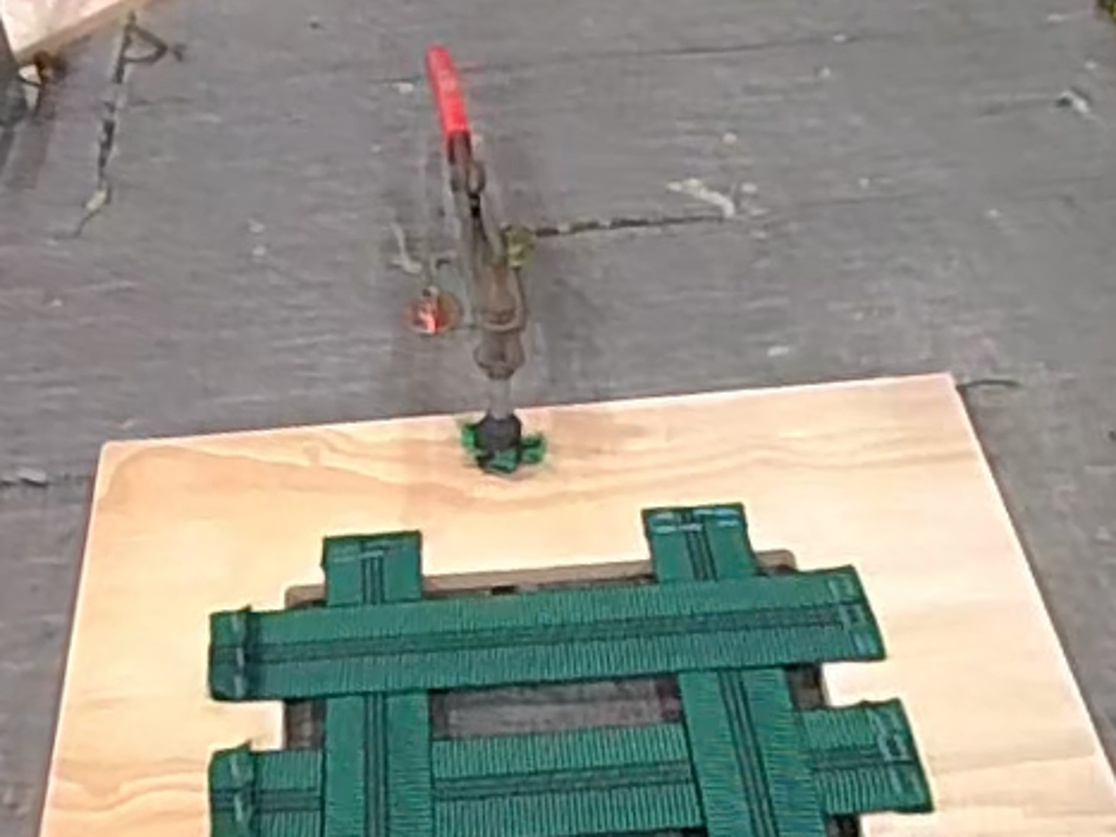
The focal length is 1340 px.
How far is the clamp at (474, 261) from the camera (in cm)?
74.8
